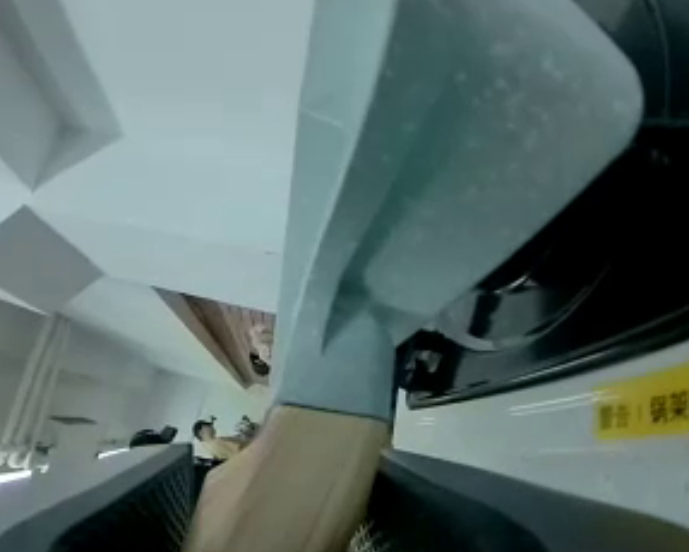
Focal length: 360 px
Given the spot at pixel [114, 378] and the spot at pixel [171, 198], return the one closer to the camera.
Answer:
the spot at pixel [171, 198]
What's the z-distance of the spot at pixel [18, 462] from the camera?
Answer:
181 cm
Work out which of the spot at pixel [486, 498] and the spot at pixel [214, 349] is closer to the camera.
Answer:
the spot at pixel [486, 498]
